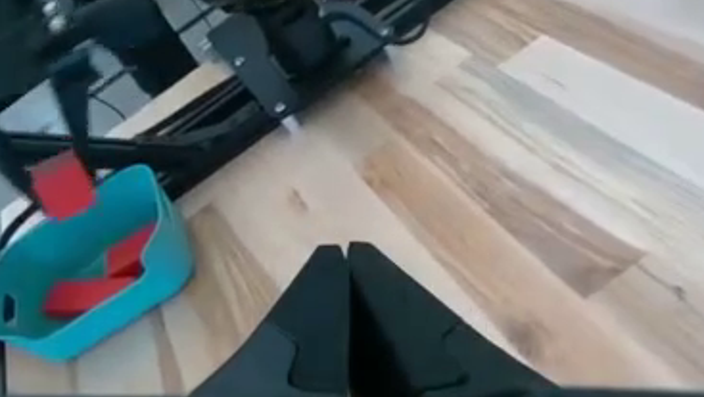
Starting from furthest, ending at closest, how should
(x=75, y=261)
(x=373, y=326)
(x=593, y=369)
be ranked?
(x=75, y=261) → (x=593, y=369) → (x=373, y=326)

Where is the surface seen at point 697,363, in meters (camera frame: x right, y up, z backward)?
(0.152, -0.073, -0.297)

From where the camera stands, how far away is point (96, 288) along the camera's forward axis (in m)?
0.484

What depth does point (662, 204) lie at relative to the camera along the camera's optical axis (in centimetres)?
35.2

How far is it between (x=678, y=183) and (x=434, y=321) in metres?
0.326

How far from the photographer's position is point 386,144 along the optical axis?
47.1 cm

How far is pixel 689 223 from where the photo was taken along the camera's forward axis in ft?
1.117

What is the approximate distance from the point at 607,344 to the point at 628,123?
14.6 centimetres

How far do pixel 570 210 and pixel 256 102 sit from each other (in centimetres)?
28.9

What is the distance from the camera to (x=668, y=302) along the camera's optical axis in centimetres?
31.8

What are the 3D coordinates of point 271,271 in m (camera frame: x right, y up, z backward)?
(-0.058, -0.051, -0.436)

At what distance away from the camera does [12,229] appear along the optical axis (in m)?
0.595

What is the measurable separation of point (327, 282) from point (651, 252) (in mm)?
295

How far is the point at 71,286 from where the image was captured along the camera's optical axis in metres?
0.502

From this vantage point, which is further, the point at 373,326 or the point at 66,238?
the point at 66,238

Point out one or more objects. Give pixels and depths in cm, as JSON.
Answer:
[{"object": "bin", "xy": [148, 269], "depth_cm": 43.2}]

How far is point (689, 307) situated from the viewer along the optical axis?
1.030ft

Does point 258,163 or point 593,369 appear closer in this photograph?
point 593,369
